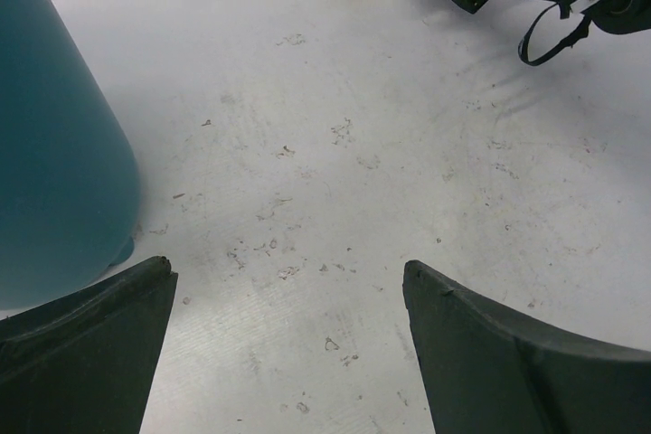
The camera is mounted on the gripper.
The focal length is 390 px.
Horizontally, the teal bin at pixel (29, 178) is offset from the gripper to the left.
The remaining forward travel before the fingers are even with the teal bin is 70 mm.
